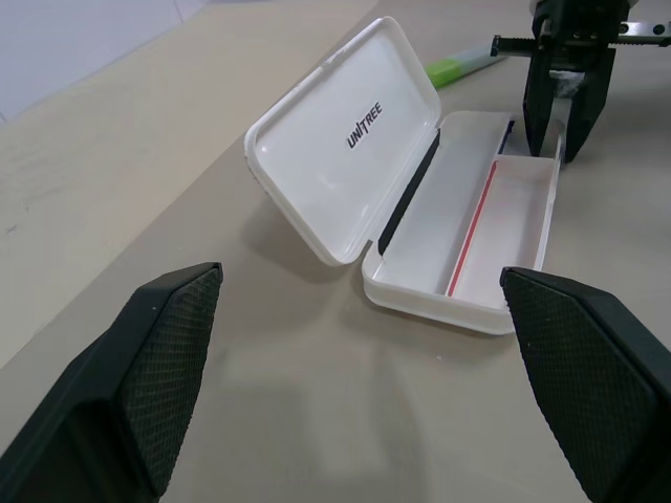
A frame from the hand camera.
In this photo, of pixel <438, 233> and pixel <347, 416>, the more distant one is pixel <438, 233>.
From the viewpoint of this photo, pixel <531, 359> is 4 inches away.
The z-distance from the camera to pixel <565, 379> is 3 inches.
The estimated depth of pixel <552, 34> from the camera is 10 inches.
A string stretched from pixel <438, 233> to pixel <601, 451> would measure 8 inches.
